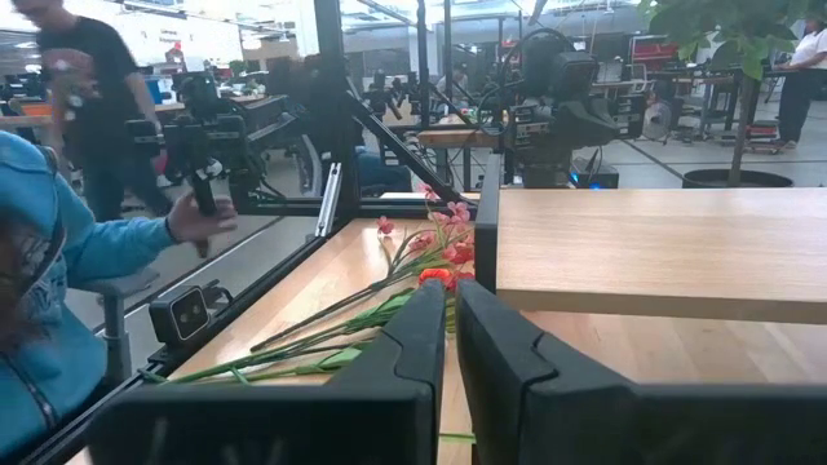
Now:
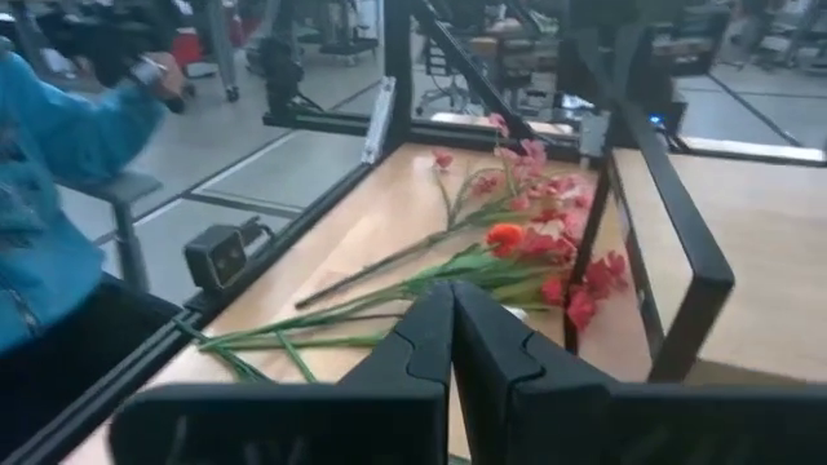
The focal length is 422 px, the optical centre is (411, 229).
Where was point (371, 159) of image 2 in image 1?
[323, 233]
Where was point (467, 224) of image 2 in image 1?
[404, 273]
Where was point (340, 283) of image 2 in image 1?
[292, 327]
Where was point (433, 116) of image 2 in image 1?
[380, 196]
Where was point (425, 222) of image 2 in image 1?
[369, 276]
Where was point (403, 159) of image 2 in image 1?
[352, 231]
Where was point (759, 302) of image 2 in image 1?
[548, 258]
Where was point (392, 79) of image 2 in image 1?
[337, 164]
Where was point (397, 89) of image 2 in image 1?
[342, 172]
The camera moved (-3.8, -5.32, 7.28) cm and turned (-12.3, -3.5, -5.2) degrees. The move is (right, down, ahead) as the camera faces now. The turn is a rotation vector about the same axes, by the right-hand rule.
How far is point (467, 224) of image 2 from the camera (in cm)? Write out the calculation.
In image 1: (404, 273)
Lens distortion: small
With the camera's turn undone = (404, 273) rotated by (12.3, 3.5, 5.2) degrees = (430, 183)
Disparity in y = 183 - 224 = -41 px
Pixels from centre = 183 - 229 = -46 px
Depth = (focal length · move down - pixels from centre · move ahead) / disparity = (422 · (-5.32) - (-46) · 7.28) / (-41) = (-2245.04 - (-334.88)) / (-41) = -1910.16 / (-41) = 46.6 cm
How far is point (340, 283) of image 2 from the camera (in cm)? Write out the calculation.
In image 1: (292, 327)
Lens distortion: small
With the camera's turn undone = (292, 327) rotated by (12.3, 3.5, 5.2) degrees = (318, 225)
Disparity in y = 225 - 283 = -58 px
Pixels from centre = 225 - 229 = -4 px
Depth = (focal length · move down - pixels from centre · move ahead) / disparity = (422 · (-5.32) - (-4) · 7.28) / (-58) = (-2245.04 - (-29.12)) / (-58) = -2215.92 / (-58) = 38.2 cm
